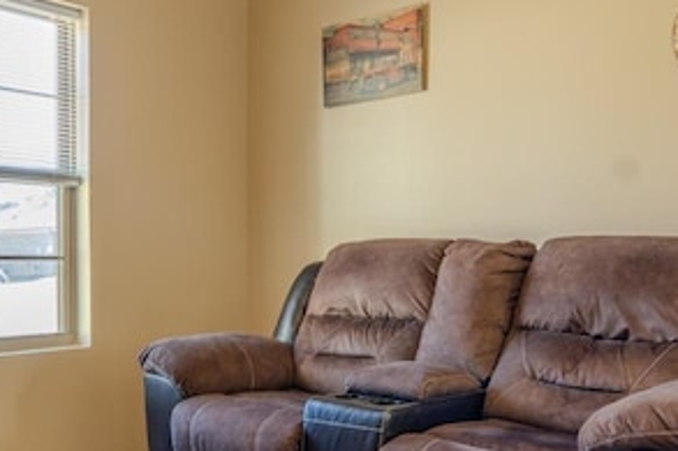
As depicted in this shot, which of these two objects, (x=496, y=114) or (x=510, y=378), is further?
(x=496, y=114)

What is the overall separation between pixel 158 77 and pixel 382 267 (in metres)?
1.49

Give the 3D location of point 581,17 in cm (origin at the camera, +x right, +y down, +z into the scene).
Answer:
(92, -78, 330)

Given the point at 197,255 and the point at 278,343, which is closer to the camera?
the point at 278,343

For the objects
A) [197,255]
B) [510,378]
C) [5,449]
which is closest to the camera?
[510,378]

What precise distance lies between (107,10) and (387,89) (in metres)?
1.28

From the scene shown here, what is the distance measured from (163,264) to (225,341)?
0.88 metres

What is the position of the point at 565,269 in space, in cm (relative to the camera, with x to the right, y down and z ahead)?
(76, 15, 282)

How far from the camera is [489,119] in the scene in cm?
352

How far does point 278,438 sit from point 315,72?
2.12m

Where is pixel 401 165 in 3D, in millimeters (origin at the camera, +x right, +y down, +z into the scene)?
(277, -259, 3788)

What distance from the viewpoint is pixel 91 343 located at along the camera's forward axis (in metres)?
3.59

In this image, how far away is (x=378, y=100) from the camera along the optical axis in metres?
3.89

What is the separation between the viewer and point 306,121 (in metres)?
4.17

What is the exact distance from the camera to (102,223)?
3665 mm

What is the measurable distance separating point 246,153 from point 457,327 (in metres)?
1.88

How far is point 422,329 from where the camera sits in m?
3.06

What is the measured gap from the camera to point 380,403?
249 centimetres

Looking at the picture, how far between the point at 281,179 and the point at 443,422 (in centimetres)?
198

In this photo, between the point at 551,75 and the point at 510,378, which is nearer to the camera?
the point at 510,378

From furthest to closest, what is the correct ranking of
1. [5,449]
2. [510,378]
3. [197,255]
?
[197,255]
[5,449]
[510,378]

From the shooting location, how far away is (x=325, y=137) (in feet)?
13.4

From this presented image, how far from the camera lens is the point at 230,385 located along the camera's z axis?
10.0 feet
